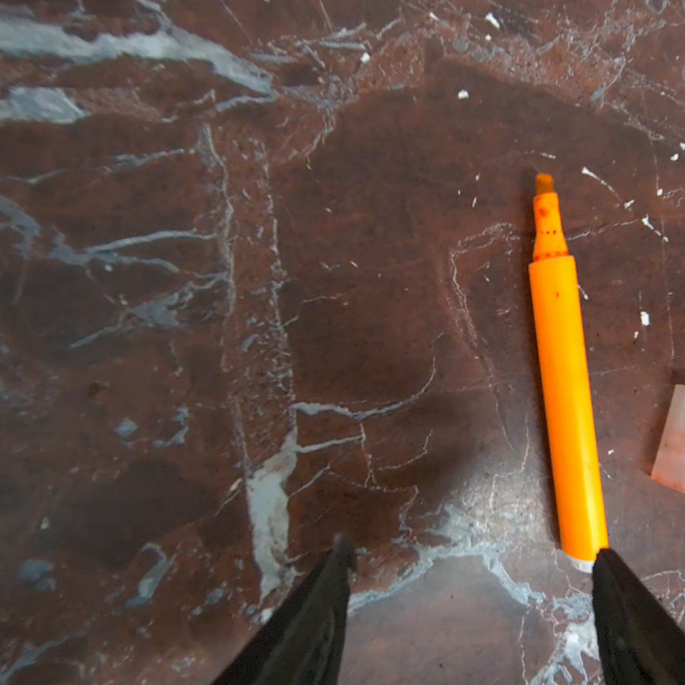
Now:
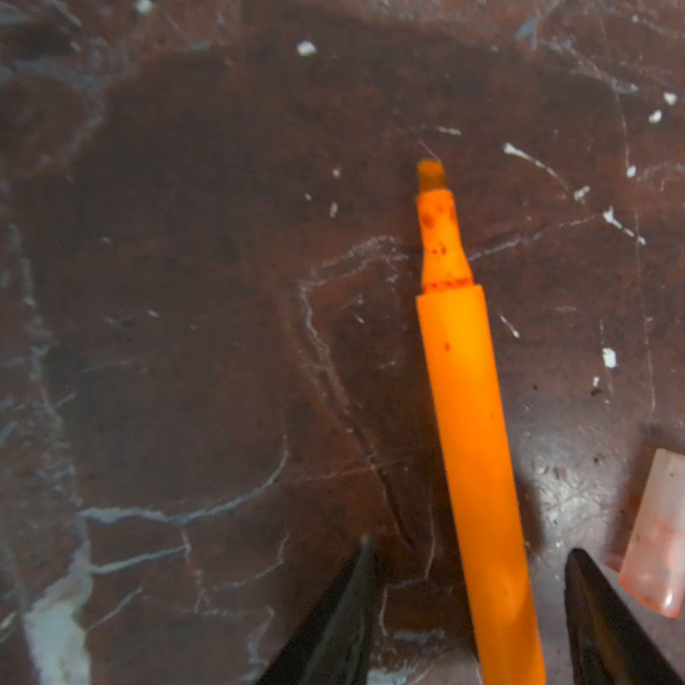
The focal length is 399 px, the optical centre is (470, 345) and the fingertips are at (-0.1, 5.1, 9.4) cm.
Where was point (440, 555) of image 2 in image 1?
[532, 453]
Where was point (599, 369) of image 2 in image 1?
[638, 326]
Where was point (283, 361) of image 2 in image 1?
[436, 304]
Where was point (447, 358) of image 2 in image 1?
[556, 302]
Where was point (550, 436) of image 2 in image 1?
[606, 372]
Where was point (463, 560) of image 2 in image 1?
[552, 450]
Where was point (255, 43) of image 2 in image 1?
[432, 88]
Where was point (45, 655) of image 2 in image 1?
[259, 513]
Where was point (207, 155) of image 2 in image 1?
[397, 158]
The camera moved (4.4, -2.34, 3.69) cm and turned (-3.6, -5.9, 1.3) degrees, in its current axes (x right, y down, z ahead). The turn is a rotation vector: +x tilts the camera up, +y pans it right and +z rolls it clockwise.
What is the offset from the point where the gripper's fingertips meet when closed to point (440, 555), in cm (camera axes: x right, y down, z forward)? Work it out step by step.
In image 1: (532, 453)
Lens distortion: small
With the camera's turn undone = (532, 453) rotated by (3.6, 5.9, -1.3) degrees = (576, 427)
Disparity in x = 576 - 440 = 136 px
Pixels from centre = 576 - 470 = 106 px
Depth = (focal length × move right - pixels from centre × move ahead) / disparity = (399 × 4.4 - 106 × 3.69) / 136 = (1755.6 - 391.14) / 136 = 1364.46 / 136 = 10.0 cm
Right of the camera ≈ -0.8 cm
Down from the camera ≈ 5.0 cm
From the fingertips = (right, down, depth) - fingertips = (-0.8, 5.0, 10.0) - (-0.1, 5.1, 9.4) = (-0.7, -0.1, 0.6) cm
Would the fingertips close on that exact spot? maybe
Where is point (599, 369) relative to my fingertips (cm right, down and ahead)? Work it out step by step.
In image 1: (638, 326)
Lens distortion: small
With the camera's turn undone = (638, 326) rotated by (3.6, 5.9, -1.3) degrees = (689, 295)
Disparity in x = 689 - 599 = 90 px
Pixels from centre = 689 - 470 = 219 px
Depth = (focal length × move right - pixels from centre × move ahead) / disparity = (399 × 4.4 - 219 × 3.69) / 90 = (1755.6 - 808.11) / 90 = 947.49 / 90 = 10.5 cm
Right of the camera = (x - centre x) × depth / focal length = (599 - 470) × 10.5 / 399 = 3.4 cm
Down from the camera = (y - centre y) × depth / focal length = (369 - 345) × 10.5 / 399 = 0.6 cm
From the fingertips = (right, down, depth) - fingertips = (3.4, 0.6, 10.5) - (-0.1, 5.1, 9.4) = (3.5, -4.5, 1.1) cm
Would the fingertips close on that exact spot? no
